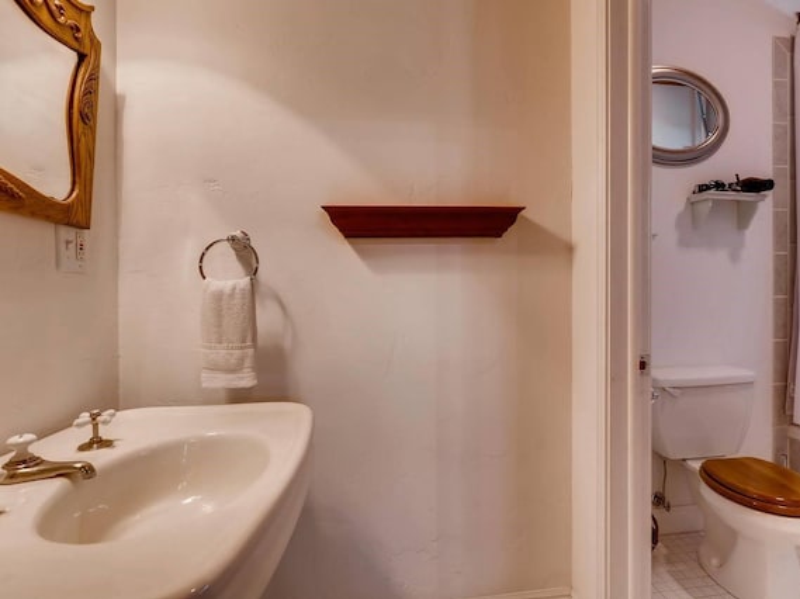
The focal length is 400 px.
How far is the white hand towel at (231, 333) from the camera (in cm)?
97.9
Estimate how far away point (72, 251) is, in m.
0.889
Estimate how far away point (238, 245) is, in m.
1.052
